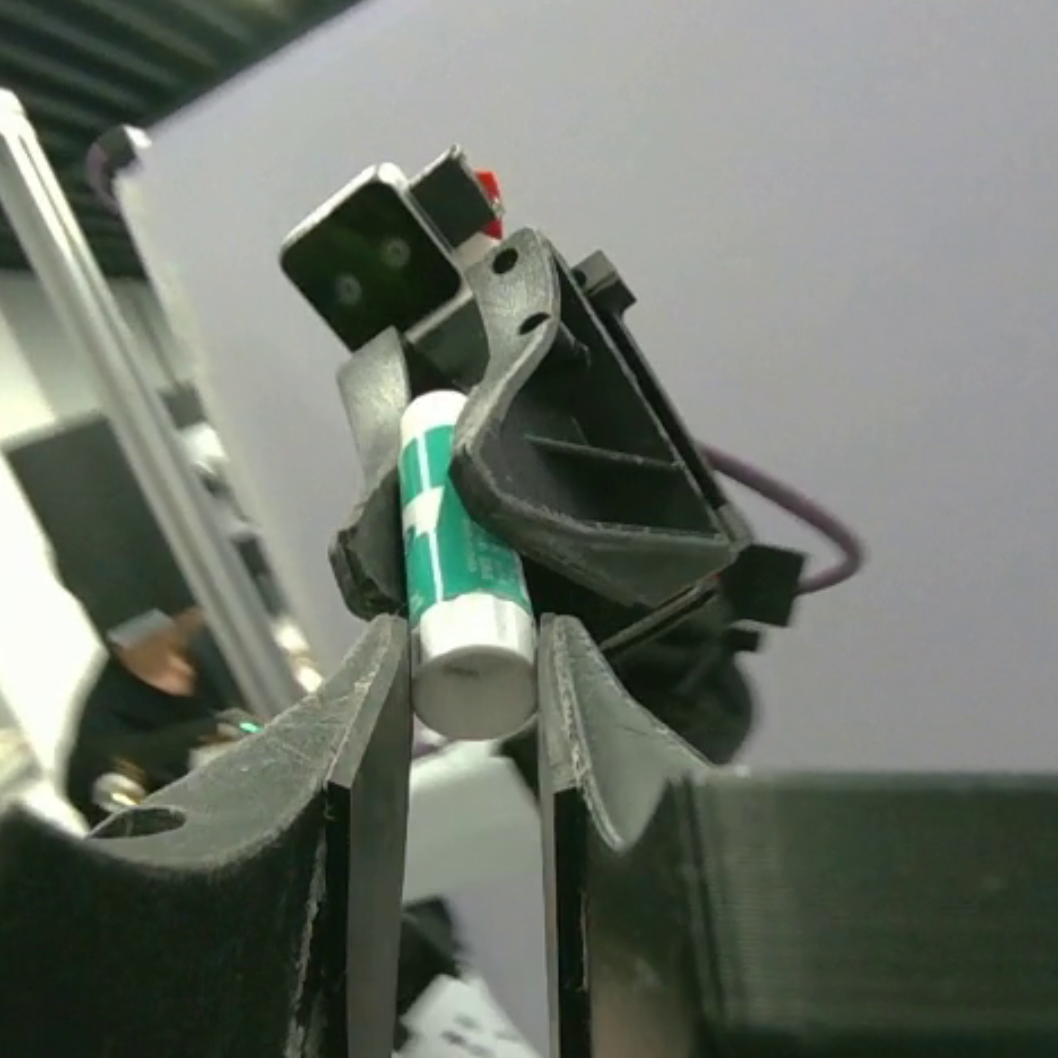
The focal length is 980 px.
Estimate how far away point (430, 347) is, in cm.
25.4
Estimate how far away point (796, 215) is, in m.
0.64
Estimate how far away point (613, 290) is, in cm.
25.7
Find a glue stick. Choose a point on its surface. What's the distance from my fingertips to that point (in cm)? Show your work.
Where the fingertips would meet: at (486, 634), depth ≈ 14.9 cm
Glue stick: at (469, 606), depth ≈ 14.6 cm
Ahead = object depth - fingertip depth = 14.6 - 14.9 = -0.3 cm
Right of the fingertips ≈ -0.2 cm
Down from the fingertips ≈ -0.4 cm
Straight-line distance = √(ahead² + right² + down²) = √((-0.3)² + (-0.2)² + (-0.4)²) = 0.5 cm
